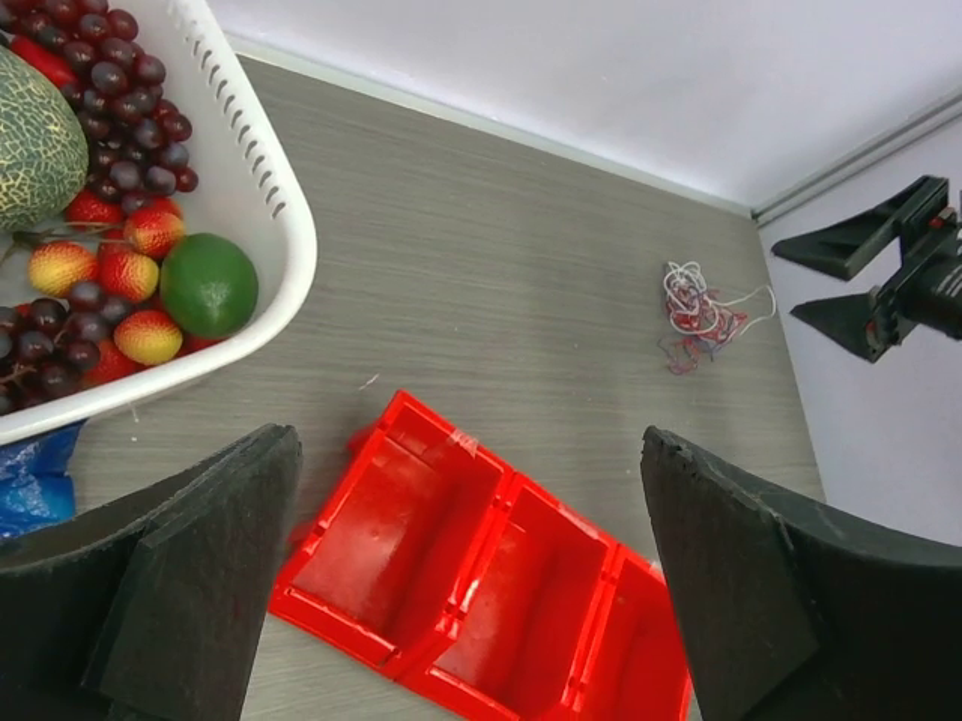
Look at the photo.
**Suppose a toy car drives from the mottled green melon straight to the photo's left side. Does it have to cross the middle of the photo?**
no

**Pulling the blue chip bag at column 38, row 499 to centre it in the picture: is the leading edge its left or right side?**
right

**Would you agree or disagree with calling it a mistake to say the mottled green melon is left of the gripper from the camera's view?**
disagree

